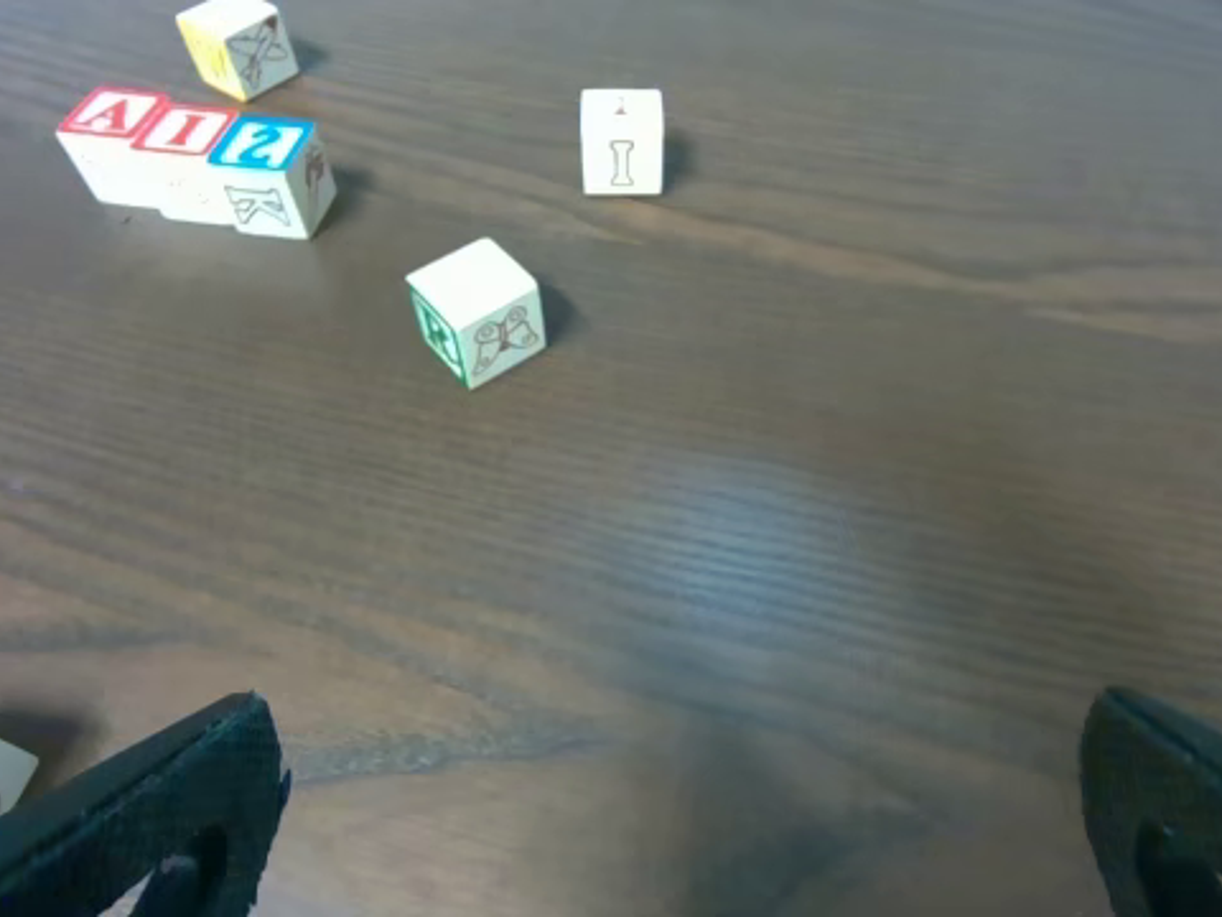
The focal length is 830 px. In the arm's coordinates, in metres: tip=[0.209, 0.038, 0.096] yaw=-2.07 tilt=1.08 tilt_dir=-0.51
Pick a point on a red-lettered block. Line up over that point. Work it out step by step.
Red-lettered block: at (118, 110)
Spot straight below the gripper: (658, 911)
Gap right in the picture: about -0.199 m
Gap up in the picture: about 0.247 m
Picture right, in the arm's axes = (cos(yaw), sin(yaw)) = (cos(-2.07), sin(-2.07)) = (-0.479, -0.878)
Picture up, in the arm's axes = (-sin(yaw), cos(yaw)) = (0.878, -0.479)
Move = gap right * picture right + gap up * picture up = -0.199 * (-0.479, -0.878) + 0.247 * (0.878, -0.479) = (0.312, 0.056) m
New position = tip + move = (0.209, 0.038) + (0.312, 0.056) = (0.521, 0.094) m
Distance to move = sqrt(0.312^2 + 0.056^2) = 0.317 m
Lined up before moving (within 0.02 m)? 0.317 >= 0.02, so no
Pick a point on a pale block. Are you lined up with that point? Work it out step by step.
Pale block: at (619, 113)
Spot straight below the gripper: (658, 911)
Gap right in the picture: about -0.018 m
Gap up in the picture: about 0.253 m
Picture right, in the arm's axes = (cos(yaw), sin(yaw)) = (cos(-2.07), sin(-2.07)) = (-0.479, -0.878)
Picture up, in the arm's axes = (-sin(yaw), cos(yaw)) = (0.878, -0.479)
Move = gap right * picture right + gap up * picture up = -0.018 * (-0.479, -0.878) + 0.253 * (0.878, -0.479) = (0.231, -0.105) m
New position = tip + move = (0.209, 0.038) + (0.231, -0.105) = (0.440, -0.067) m
Distance to move = sqrt(0.231^2 + (-0.105)^2) = 0.254 m
Lined up (within 0.02 m)? 0.254 >= 0.02, so no
